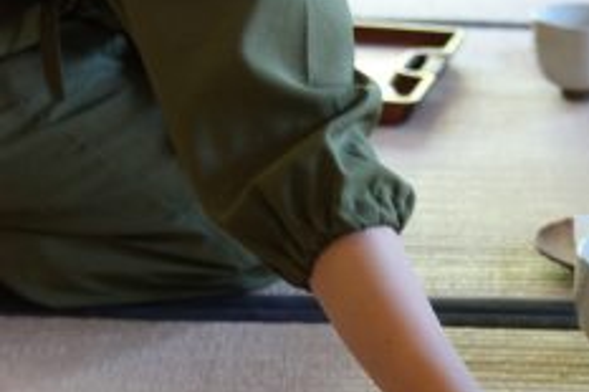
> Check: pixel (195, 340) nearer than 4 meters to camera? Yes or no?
yes
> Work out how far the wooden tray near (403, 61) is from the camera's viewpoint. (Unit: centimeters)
About 225.4 centimeters from the camera.
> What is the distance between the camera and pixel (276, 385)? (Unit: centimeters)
It's roughly 155.4 centimeters from the lens.
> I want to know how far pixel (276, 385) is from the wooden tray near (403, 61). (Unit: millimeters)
~780 millimeters
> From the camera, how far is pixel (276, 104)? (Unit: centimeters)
Close to 122.4 centimeters.
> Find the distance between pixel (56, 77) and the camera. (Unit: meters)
Close to 1.597 meters.
